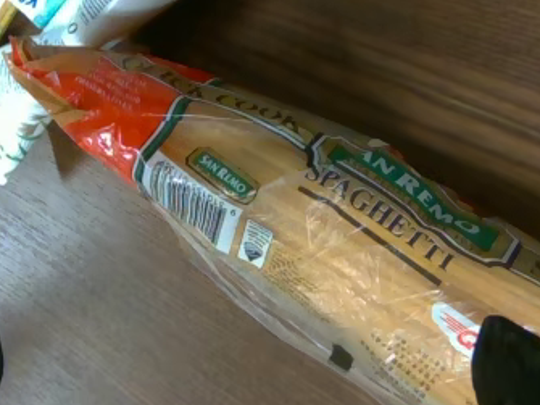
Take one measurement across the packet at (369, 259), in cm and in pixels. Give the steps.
Physical size ≈ 7.3 cm
Endpoints: (310, 354), (422, 177)
Apparent size = √((422 - 310)² + (354 - 177)²) = 209 px
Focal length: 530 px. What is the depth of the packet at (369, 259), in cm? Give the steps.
Distance from the camera = focal length · physical size / apparent size = 530 · 7.3 / 209 = 18.5 cm
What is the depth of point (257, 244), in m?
0.188
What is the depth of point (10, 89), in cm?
26.3
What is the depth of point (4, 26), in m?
0.316
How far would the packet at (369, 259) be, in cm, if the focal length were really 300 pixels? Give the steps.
Distance from the camera = focal length · physical size / apparent size = 300 · 7.3 / 209 = 10.5 cm
